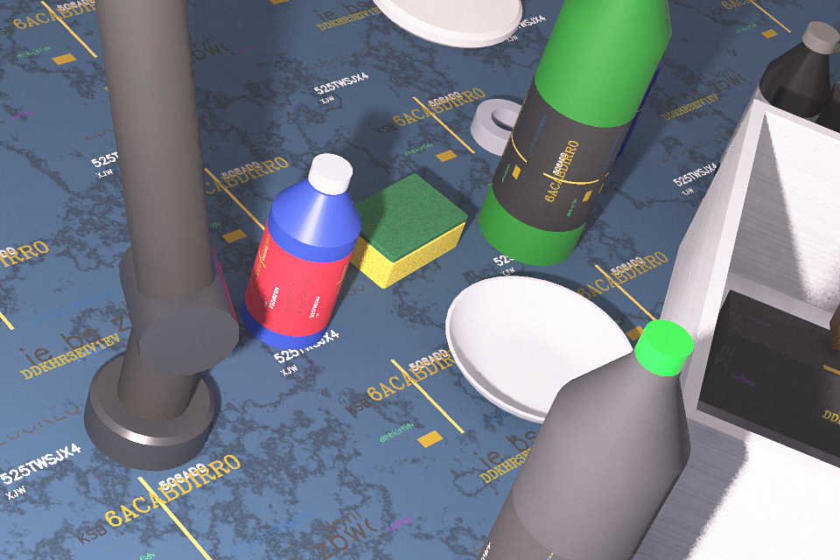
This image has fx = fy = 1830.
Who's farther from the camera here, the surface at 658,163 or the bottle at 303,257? surface at 658,163
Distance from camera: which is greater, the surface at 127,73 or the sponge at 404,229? sponge at 404,229
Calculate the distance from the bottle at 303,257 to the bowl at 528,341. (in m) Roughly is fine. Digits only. 0.2
